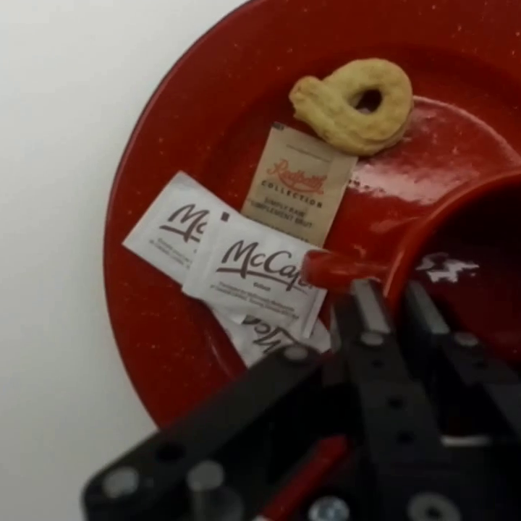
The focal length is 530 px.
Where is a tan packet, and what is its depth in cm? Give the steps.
Pixel: (304, 168)
Edge pixels: (280, 230), (316, 138)
Size in pixels = sqrt((316 - 280)^2 + (230 - 138)^2) = 99 px
Real size ≈ 4.7 cm
Depth = focal length * real size / size in pixels = 530 * 4.7 / 99 = 25.2 cm
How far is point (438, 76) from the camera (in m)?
0.25
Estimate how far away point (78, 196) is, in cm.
25.6
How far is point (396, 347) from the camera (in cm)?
12.7
